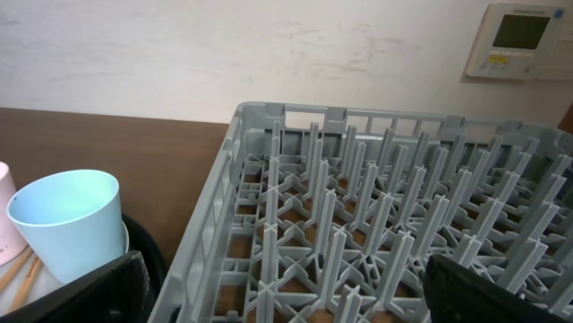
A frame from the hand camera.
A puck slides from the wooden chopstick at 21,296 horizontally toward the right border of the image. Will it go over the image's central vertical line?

Yes

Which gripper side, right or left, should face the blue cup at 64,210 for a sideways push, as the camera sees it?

Left

